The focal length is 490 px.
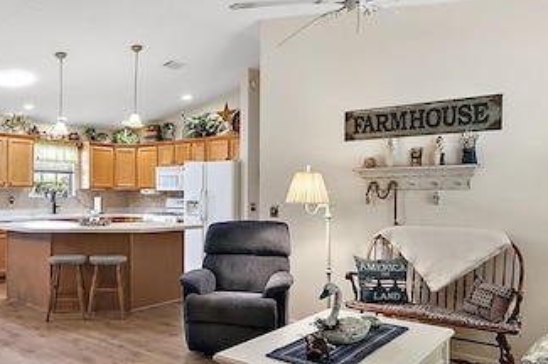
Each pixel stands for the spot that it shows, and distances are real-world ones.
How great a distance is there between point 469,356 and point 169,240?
3107 mm

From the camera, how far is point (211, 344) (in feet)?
11.8

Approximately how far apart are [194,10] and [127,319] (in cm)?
304

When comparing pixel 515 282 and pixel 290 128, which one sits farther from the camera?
pixel 290 128

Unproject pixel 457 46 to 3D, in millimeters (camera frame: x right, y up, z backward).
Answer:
(1378, 1061, -4178)

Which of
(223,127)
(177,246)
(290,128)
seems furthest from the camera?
(223,127)

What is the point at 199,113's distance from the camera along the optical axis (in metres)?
7.79

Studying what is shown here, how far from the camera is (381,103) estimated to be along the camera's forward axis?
4403 mm

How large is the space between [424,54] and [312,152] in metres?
1.20

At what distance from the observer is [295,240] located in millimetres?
4708

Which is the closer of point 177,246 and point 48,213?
point 177,246

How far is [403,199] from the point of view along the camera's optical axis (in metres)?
4.32

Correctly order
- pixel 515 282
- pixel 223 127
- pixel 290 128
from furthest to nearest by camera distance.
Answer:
pixel 223 127 → pixel 290 128 → pixel 515 282

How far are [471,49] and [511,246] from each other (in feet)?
4.98

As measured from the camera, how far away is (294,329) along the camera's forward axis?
9.12 feet

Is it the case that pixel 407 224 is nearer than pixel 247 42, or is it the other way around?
pixel 407 224

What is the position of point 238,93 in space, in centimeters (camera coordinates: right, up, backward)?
(-58, 133, -735)

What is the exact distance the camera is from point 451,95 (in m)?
4.19

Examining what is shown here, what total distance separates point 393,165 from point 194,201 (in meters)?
2.97

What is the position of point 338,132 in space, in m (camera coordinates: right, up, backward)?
(0.53, 0.45, -4.57)

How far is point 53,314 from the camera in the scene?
183 inches

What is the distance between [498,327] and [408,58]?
2.17 meters

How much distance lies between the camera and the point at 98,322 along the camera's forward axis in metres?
4.49
